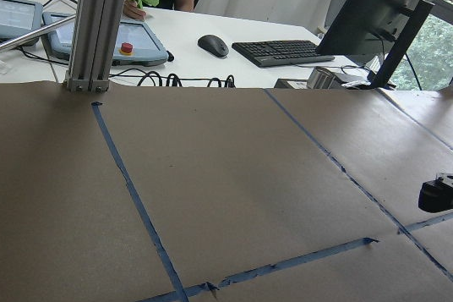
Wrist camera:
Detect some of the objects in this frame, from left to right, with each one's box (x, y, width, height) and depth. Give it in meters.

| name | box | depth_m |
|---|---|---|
| black computer mouse | [198, 35, 31, 23] | 1.209 |
| black keyboard | [232, 40, 102, 27] | 1.306 |

